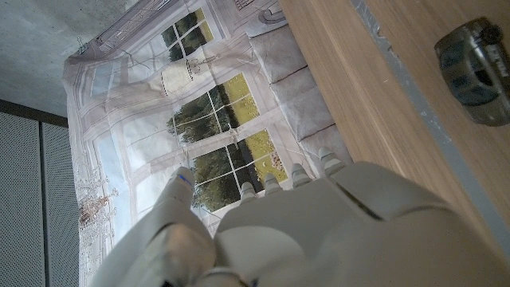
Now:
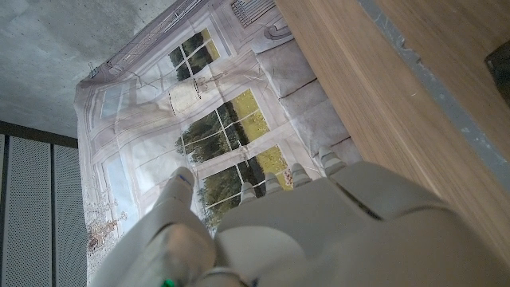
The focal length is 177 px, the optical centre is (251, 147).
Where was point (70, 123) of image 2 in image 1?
[58, 100]
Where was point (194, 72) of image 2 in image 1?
[186, 53]
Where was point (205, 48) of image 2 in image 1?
[198, 28]
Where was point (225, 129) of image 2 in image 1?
[217, 112]
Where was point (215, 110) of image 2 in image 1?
[207, 92]
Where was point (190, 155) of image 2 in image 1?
[181, 136]
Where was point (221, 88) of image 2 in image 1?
[214, 70]
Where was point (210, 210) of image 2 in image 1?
[199, 187]
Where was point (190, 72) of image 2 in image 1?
[183, 53]
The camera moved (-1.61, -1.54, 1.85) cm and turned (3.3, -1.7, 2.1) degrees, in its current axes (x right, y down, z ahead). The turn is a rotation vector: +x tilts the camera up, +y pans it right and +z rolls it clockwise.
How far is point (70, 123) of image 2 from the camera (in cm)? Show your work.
In image 1: (58, 100)
Lens distortion: small
Without the rotation = (58, 100) rotated by (-3.3, 1.7, -2.1) degrees = (70, 119)
Parallax in y = 119 − 123 = -4 px, too small to triangulate
Estimated depth ≈ 123.5 cm
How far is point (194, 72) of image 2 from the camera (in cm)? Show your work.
In image 1: (186, 53)
Lens distortion: small, but non-square pixels can throw off triangulation
Estimated depth ≈ 67.5 cm
